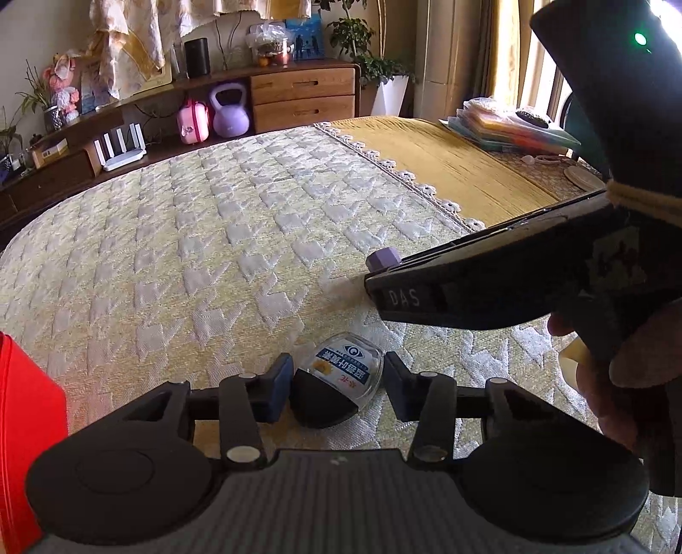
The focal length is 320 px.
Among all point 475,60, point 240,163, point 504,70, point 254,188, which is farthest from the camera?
point 475,60

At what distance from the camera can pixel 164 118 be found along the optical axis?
1.39 meters

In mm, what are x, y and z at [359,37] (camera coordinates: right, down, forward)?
(110, -1260, 1274)

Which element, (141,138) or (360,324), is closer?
(360,324)

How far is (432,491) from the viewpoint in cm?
4.8

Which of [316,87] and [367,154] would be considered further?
[316,87]

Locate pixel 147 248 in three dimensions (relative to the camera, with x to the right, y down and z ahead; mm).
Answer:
(-169, -32, 248)

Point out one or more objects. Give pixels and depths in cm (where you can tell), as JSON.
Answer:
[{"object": "quilted cream cloth", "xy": [212, 255], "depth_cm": 23.9}, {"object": "small clear bottle", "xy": [341, 375]}, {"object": "purple block", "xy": [381, 259]}, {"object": "red box", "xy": [25, 426]}]

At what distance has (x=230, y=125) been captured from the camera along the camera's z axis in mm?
1287

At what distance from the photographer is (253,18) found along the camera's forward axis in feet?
3.88

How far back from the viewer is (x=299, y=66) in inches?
48.94

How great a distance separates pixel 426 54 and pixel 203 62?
1.16m

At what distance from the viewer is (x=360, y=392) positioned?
14.0 cm

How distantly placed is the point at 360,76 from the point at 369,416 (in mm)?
1583

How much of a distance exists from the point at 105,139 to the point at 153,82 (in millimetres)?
373

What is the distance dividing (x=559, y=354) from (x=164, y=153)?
5.392ft

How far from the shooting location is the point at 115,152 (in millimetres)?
1265

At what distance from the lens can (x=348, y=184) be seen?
0.32m
